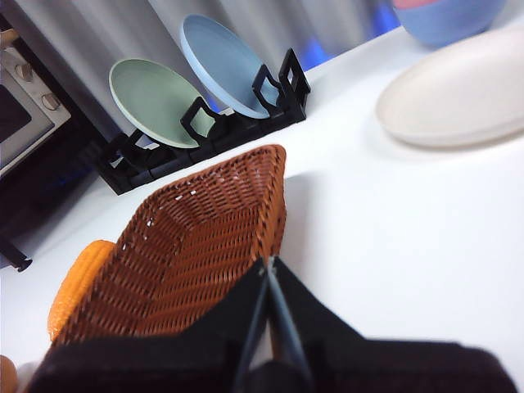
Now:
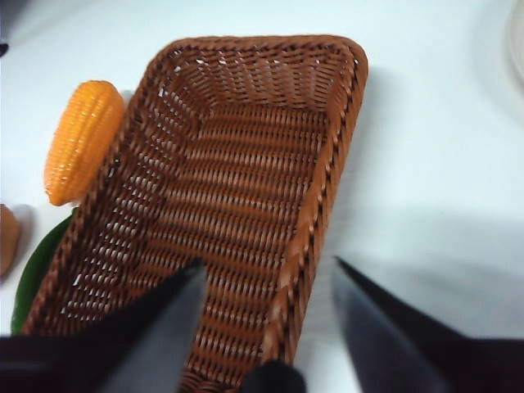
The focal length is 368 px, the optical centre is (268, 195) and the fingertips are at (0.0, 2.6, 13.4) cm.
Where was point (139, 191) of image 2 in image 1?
[129, 294]
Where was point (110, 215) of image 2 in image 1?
[101, 314]
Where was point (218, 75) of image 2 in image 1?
[191, 204]
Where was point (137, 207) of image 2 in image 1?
[126, 308]
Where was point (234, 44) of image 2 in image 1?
[198, 174]
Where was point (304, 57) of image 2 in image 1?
[246, 166]
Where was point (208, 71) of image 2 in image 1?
[184, 203]
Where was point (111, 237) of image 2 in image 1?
[102, 334]
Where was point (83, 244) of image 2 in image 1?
[76, 338]
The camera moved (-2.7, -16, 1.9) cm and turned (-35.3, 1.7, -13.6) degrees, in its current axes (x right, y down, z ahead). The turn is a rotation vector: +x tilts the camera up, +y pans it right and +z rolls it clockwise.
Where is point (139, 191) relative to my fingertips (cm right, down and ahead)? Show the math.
Match in image 1: (129, 294)
Lens distortion: small
Without the rotation = (129, 294) rotated by (35.3, -1.7, 13.6) degrees = (116, 20)
Shift in y = 20 − 191 = -171 px
Pixels from centre = 20 − 195 = -175 px
Depth = (focal length × move down − pixels from centre × move ahead) / shift = (368 × (-16) − (-175) × 1.9) / (-171) = (-5888 − (-332.5)) / (-171) = -5555.5 / (-171) = 32.5 cm
Right of the camera = (x − centre x) × depth / focal length = (139 − 268) × 32.5 / 368 = -11.4 cm
Down from the camera = (y − centre y) × depth / focal length = (191 − 195) × 32.5 / 368 = -0.4 cm
Offset = (right, down, depth) − fingertips = (-11.4, -0.4, 32.5) − (0.0, 2.6, 13.4) = (-11.4, -3.0, 19.1) cm
If I closed now, would that point be between the fingertips? no
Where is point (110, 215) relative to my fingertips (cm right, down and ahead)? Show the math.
Match in image 1: (101, 314)
Lens distortion: small
Without the rotation = (101, 314) rotated by (35.3, -1.7, 13.6) degrees = (86, 35)
Shift in y = 35 − 215 = -180 px
Pixels from centre = 35 − 195 = -160 px
Depth = (focal length × move down − pixels from centre × move ahead) / shift = (368 × (-16) − (-160) × 1.9) / (-180) = (-5888 − (-304)) / (-180) = -5584 / (-180) = 31.0 cm
Right of the camera = (x − centre x) × depth / focal length = (110 − 268) × 31.0 / 368 = -13.3 cm
Down from the camera = (y − centre y) × depth / focal length = (215 − 195) × 31.0 / 368 = 1.7 cm
Offset = (right, down, depth) − fingertips = (-13.3, 1.7, 31.0) − (0.0, 2.6, 13.4) = (-13.3, -0.9, 17.6) cm
If I closed now, would that point be between the fingertips? no
